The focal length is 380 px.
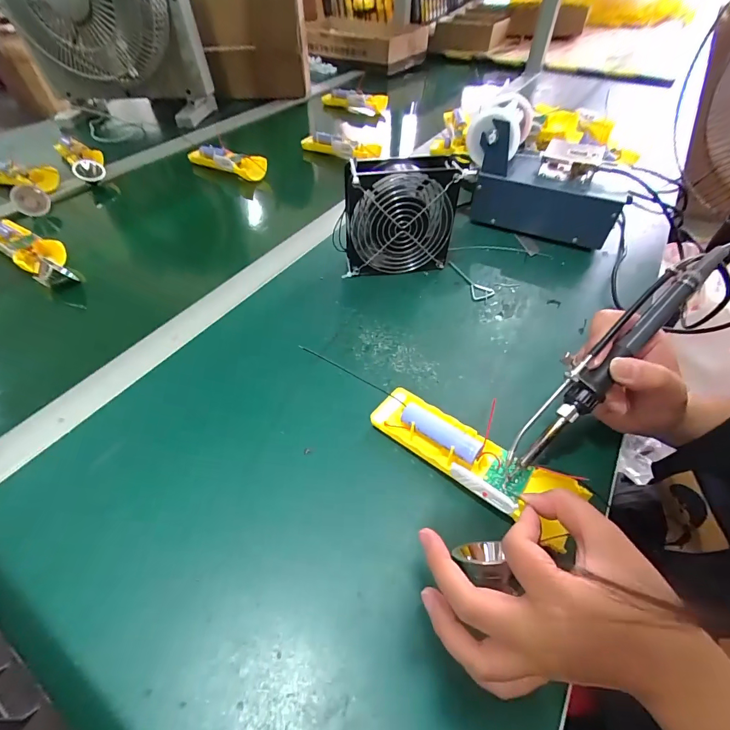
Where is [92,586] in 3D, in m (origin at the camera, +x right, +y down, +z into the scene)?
(-0.181, 0.147, 0.251)

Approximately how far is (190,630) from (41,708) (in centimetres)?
7.4

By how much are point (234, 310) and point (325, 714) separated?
0.346m

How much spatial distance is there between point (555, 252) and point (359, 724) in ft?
1.687

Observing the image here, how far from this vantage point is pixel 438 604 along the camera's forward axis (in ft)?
0.715

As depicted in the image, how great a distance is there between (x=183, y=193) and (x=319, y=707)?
1198 millimetres

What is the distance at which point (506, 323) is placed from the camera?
1.350 ft

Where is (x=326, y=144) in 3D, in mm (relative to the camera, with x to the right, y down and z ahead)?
(-69, -398, 683)

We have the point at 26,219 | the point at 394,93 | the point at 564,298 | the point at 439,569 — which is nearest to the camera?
the point at 439,569

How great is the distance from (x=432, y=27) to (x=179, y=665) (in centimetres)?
140.7

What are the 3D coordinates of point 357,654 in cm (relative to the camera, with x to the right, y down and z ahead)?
(-0.5, 17.6, 23.0)

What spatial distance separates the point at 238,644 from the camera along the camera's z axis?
0.231 meters

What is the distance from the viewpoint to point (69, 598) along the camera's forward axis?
244mm

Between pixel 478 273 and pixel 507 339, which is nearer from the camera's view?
pixel 507 339

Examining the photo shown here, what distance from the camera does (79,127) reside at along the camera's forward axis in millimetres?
792

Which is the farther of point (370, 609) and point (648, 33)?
point (648, 33)

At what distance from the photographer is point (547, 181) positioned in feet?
1.552

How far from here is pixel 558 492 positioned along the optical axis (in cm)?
24.5

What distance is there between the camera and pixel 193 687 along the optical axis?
0.707 feet

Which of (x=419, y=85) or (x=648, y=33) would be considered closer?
(x=419, y=85)

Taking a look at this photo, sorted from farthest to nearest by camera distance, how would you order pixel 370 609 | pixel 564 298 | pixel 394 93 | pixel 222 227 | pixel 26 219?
1. pixel 222 227
2. pixel 394 93
3. pixel 26 219
4. pixel 564 298
5. pixel 370 609

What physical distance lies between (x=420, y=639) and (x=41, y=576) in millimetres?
251

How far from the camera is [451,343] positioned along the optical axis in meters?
0.396
